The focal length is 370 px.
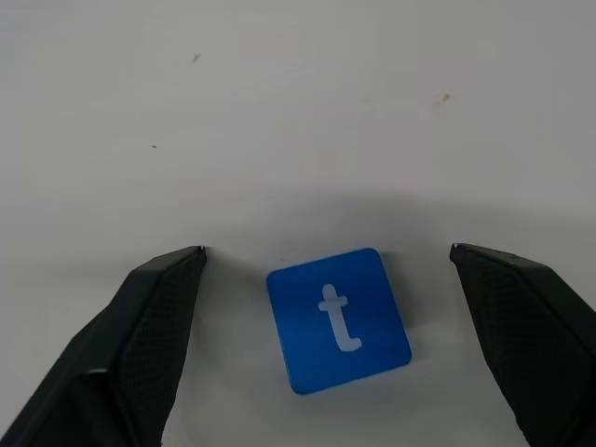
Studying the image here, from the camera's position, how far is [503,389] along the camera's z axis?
0.080m

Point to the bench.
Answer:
(298, 113)

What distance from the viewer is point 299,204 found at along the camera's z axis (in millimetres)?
109

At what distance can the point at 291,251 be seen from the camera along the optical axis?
10.6 centimetres

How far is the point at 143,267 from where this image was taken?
79mm

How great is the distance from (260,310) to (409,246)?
46 millimetres

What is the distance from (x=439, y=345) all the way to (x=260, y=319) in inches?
1.92

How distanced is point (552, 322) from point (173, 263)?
0.075 meters

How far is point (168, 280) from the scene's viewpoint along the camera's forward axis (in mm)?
76

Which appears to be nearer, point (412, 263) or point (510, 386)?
point (510, 386)

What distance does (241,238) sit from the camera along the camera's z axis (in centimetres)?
10.6

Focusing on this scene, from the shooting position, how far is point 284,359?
90mm

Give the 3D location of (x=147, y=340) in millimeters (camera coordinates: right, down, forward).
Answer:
(-26, 21, 65)

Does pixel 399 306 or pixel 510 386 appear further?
pixel 399 306

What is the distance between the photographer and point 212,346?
0.097 metres

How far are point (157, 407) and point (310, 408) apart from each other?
4.1cm

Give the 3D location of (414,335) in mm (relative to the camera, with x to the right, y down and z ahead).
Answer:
(33, 31, 100)
